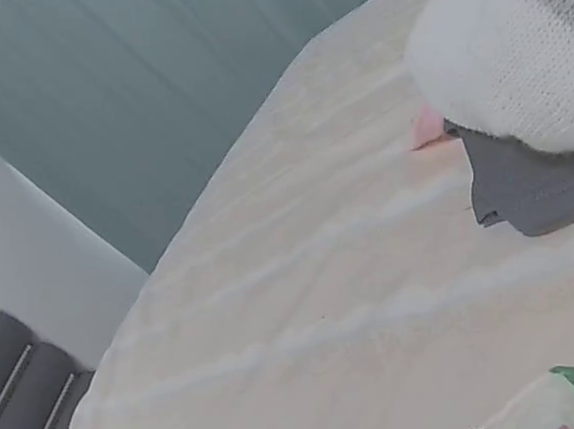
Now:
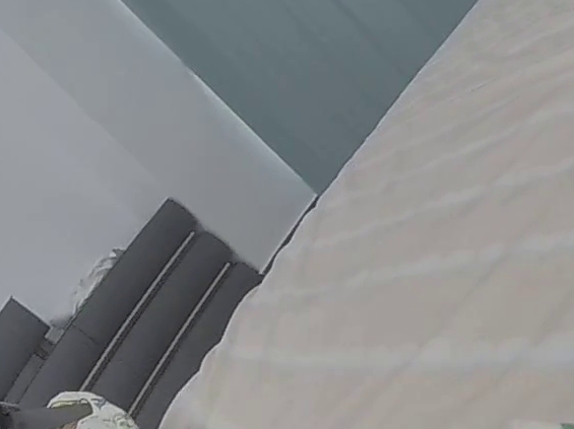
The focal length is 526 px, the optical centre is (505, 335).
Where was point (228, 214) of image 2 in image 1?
[61, 319]
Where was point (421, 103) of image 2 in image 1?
[221, 197]
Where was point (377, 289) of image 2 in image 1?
out of view
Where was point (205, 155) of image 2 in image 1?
[32, 257]
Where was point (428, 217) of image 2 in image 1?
[204, 389]
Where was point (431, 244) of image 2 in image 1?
out of view
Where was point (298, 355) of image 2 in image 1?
out of view
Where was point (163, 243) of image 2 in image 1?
out of view
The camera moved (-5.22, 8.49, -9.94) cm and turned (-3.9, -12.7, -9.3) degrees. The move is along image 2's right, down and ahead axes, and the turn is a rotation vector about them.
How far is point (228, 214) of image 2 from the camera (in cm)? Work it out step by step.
In image 1: (61, 319)
Lens distortion: too large to triangulate
Depth by eye ~ 190.5 cm
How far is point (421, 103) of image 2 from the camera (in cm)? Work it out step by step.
In image 1: (221, 197)
Lens distortion: too large to triangulate
Depth by eye ~ 71.7 cm
